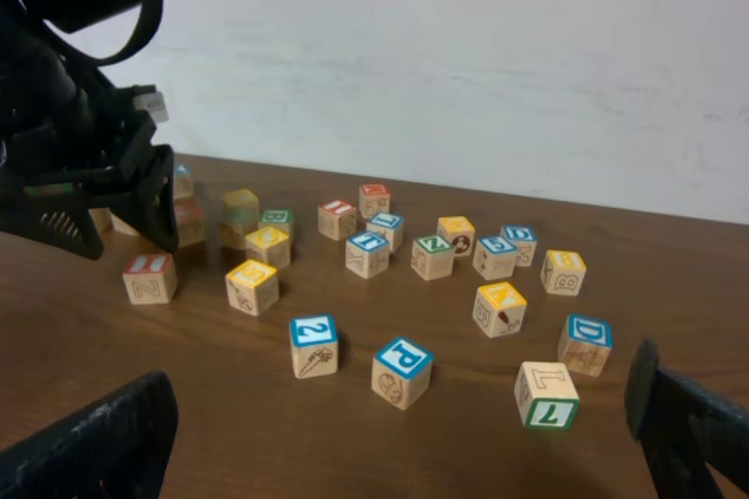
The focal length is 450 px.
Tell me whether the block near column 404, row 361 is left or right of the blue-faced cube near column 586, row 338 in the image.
left
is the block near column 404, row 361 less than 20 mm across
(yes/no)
no
